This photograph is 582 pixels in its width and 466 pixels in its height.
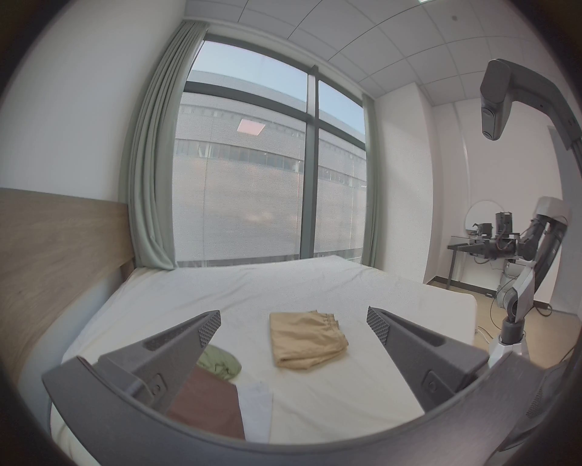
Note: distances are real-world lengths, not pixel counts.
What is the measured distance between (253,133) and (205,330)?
166.9cm

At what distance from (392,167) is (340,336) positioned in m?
2.228

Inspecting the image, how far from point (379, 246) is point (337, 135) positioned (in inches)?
63.72

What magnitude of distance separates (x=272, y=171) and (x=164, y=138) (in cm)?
98.8

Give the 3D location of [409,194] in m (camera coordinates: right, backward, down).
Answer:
(1.516, -1.674, -0.500)

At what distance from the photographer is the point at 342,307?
705mm

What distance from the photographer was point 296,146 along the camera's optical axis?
161.2 centimetres

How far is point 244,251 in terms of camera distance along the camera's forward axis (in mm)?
1426

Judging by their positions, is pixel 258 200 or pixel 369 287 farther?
pixel 258 200

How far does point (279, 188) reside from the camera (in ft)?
5.137

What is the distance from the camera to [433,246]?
1.574 meters

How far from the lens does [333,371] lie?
0.351 metres

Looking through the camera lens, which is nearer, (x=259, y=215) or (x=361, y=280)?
(x=361, y=280)

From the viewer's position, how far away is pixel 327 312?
26.35 inches

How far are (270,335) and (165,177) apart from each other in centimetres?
117.9

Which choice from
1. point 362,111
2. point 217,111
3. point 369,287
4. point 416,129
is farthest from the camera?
point 362,111

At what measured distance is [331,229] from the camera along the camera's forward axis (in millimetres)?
1870

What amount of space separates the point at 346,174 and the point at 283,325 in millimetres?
1958

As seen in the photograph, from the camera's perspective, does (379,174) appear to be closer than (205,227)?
No

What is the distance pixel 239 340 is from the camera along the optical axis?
1.505ft

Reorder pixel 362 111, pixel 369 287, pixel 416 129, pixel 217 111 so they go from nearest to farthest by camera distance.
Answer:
pixel 369 287
pixel 217 111
pixel 416 129
pixel 362 111

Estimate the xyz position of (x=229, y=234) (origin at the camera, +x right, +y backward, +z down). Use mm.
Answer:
(-543, -1334, 12)

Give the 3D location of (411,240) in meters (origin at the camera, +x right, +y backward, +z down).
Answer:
(1.529, -1.680, 0.083)
